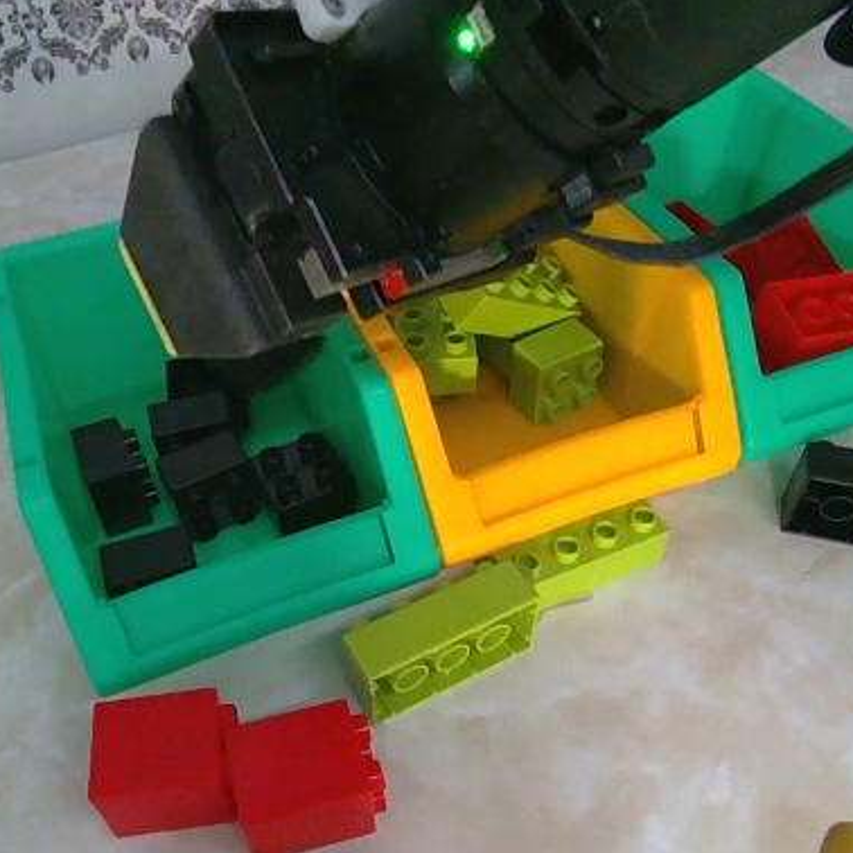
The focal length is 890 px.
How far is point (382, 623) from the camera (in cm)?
28.6
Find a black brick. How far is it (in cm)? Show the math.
Pixel: (840, 490)
Opposite edges: (830, 541), (849, 448)
Size in pixels = √((849 − 830)² + (541 − 448)²) = 95 px
Real size ≈ 3.6 cm
Distance = focal length × real size ÷ size in pixels = 890 × 3.6 ÷ 95 = 33.7 cm
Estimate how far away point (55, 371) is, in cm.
37.7
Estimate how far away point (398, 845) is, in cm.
27.3
